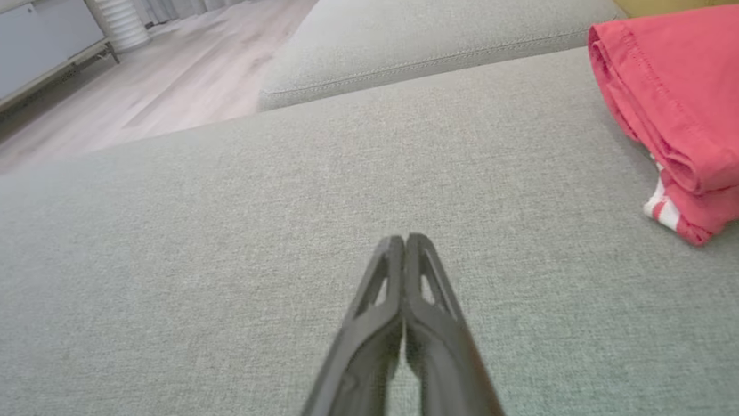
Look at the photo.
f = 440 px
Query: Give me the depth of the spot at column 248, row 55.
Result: 221.3 centimetres
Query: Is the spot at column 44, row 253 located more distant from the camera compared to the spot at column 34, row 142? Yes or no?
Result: No
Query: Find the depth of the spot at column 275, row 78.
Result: 66.1 centimetres
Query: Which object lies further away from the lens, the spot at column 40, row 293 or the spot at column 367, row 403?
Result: The spot at column 40, row 293
